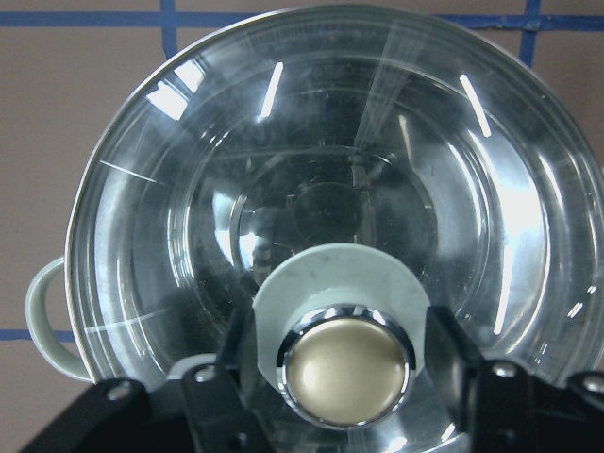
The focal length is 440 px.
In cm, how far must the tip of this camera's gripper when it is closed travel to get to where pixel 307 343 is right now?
2.5

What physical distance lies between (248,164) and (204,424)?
0.601ft

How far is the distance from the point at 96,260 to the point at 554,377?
217 mm

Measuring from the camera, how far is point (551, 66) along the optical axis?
0.973 ft

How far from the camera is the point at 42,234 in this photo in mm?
335

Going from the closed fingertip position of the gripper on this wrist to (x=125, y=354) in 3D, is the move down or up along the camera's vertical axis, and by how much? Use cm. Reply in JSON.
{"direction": "down", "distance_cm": 2.4}

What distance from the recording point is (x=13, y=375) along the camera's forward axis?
0.365 meters

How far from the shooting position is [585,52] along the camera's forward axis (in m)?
0.294

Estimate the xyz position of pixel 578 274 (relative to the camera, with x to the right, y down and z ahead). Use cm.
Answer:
(11.9, 2.2, 19.5)

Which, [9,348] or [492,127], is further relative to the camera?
[9,348]

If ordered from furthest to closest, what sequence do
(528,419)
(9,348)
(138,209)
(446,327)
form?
(9,348)
(138,209)
(446,327)
(528,419)

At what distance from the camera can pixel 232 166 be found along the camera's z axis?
247mm

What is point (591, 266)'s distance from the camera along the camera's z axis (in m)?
0.191

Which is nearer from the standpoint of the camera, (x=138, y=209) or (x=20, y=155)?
(x=138, y=209)

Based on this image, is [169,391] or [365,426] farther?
[365,426]

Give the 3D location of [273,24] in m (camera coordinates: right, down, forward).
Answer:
(-0.015, -0.082, 0.180)

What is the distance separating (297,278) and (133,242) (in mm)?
101

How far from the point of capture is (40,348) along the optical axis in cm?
21.8

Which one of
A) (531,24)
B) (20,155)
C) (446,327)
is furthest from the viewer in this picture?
(20,155)

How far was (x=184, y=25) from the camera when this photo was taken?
297mm

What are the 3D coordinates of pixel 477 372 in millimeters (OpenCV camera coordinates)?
(42, 37, 110)

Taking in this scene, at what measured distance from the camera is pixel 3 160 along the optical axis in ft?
1.058

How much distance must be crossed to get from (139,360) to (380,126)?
175 mm

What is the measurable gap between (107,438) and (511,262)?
0.199 metres

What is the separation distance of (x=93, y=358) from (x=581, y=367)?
221mm

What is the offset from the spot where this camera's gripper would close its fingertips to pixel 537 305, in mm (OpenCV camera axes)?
(97, 0, 52)

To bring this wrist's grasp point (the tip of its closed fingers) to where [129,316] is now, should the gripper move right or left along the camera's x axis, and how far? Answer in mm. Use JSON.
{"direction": "left", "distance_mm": 99}
